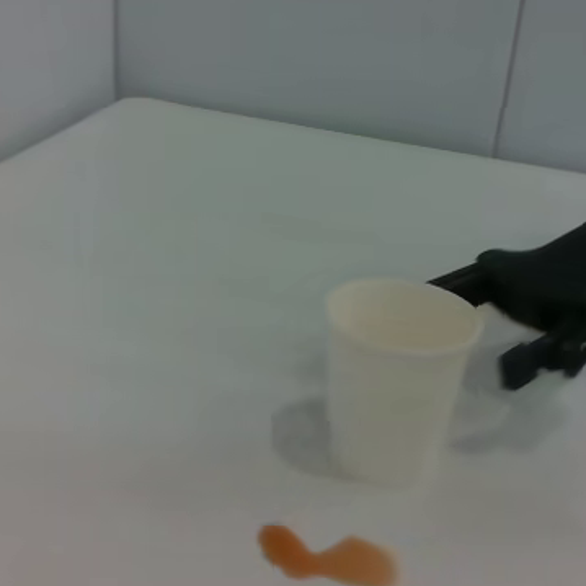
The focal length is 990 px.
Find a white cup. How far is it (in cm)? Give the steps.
Pixel: (387, 389)
Edge pixels: (404, 281), (404, 483)
Size in the image = 483 - 281 = 202 px
True size ≈ 9.7 cm
Distance from the camera = focal length * true size / size in the image = 990 * 9.7 / 202 = 47.5 cm
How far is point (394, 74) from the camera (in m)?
0.934
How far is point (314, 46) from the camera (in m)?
0.946
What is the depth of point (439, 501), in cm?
46.9
